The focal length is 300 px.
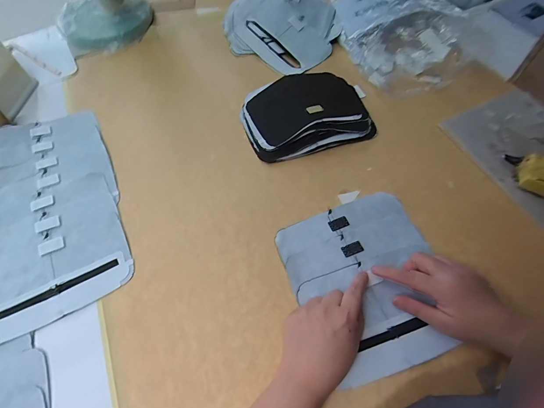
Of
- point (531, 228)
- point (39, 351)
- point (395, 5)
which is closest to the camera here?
point (39, 351)

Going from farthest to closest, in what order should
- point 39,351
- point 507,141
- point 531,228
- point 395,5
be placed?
point 395,5, point 507,141, point 531,228, point 39,351

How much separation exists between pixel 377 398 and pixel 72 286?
1.351 ft

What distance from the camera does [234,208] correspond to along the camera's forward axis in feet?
1.542

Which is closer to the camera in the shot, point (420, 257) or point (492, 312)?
point (492, 312)

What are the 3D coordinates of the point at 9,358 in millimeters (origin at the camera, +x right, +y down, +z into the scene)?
(-323, 189, 371)

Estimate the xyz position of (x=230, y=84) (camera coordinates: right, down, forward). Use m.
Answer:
(-0.087, -0.255, 0.643)

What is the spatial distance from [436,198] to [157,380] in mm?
455

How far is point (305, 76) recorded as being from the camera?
589mm

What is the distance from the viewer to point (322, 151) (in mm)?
513

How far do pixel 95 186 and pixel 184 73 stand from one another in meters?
0.336

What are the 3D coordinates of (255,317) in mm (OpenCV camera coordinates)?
(-22, 145, 385)

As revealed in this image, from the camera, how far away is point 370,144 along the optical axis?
1.714 ft

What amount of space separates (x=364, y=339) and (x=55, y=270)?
426 millimetres

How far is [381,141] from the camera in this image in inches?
20.71

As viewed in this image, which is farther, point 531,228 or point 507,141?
point 507,141

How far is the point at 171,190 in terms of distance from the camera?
0.505 m

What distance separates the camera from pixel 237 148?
536 mm

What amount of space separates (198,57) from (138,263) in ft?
1.646

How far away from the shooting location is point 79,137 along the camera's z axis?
1.816 feet

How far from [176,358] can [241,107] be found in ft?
1.418

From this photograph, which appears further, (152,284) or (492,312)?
(152,284)

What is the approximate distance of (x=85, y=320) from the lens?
0.390 metres
